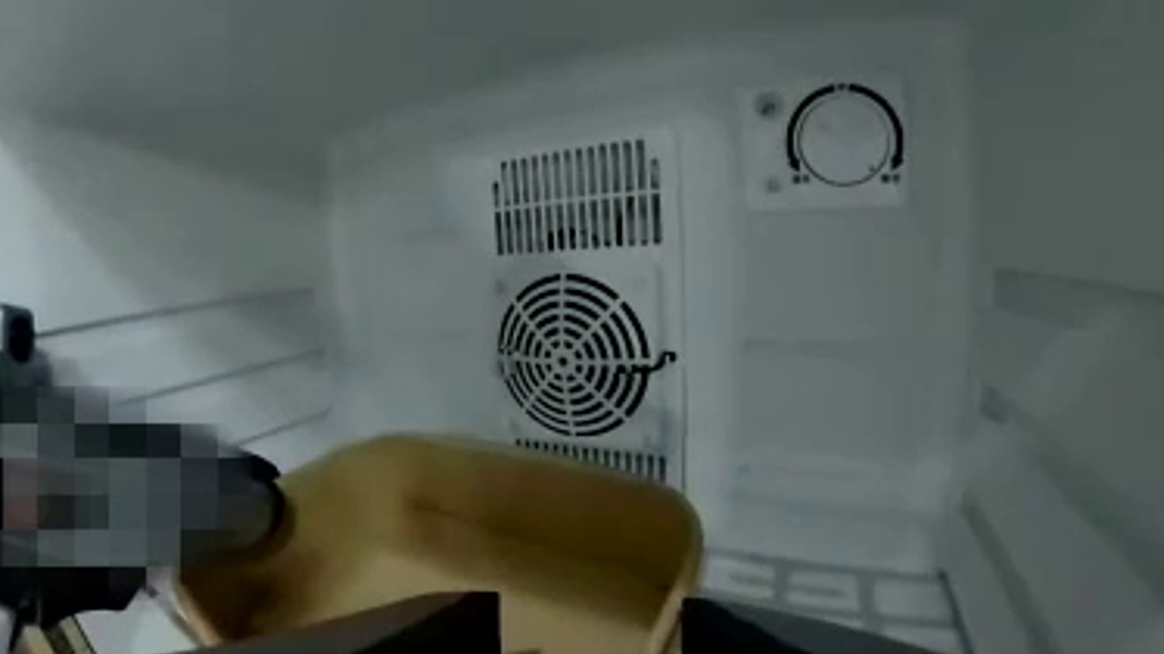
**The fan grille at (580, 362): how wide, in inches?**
3 inches

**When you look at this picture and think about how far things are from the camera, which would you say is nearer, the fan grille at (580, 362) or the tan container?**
the tan container

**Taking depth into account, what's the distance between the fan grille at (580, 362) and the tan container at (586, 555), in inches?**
4 inches

